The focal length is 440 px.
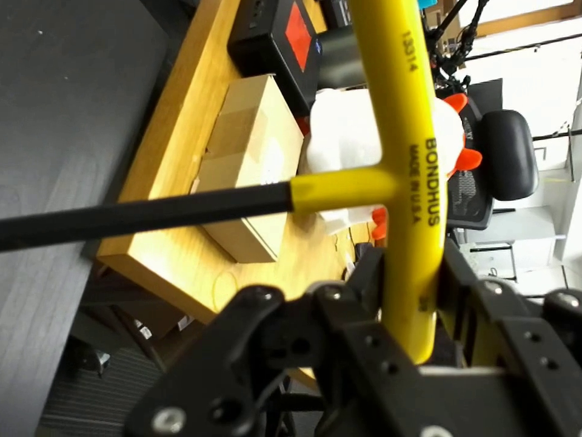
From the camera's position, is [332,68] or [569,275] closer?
[332,68]

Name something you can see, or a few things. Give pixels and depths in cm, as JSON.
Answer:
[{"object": "yellow screwdriver", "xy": [415, 182], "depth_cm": 12.7}]

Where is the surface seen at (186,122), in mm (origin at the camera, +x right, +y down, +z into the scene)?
(-87, -80, 382)

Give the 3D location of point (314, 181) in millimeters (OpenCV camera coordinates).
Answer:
(7, -11, 129)

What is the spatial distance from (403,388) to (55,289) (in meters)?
0.247

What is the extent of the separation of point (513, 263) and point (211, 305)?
18.261 feet

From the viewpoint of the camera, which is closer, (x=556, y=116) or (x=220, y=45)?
(x=220, y=45)

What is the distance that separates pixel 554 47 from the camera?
3.830 m

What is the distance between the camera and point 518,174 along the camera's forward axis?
1.751 metres

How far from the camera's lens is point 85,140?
0.978 ft

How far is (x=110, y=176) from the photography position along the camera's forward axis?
0.316m

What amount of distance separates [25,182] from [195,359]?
21.0 cm

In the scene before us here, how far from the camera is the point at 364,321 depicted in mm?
105

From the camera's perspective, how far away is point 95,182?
0.995 feet

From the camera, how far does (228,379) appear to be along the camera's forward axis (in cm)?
9.2

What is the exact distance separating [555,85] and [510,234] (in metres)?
1.830

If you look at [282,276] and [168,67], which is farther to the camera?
[282,276]

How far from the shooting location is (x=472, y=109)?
1.905 metres
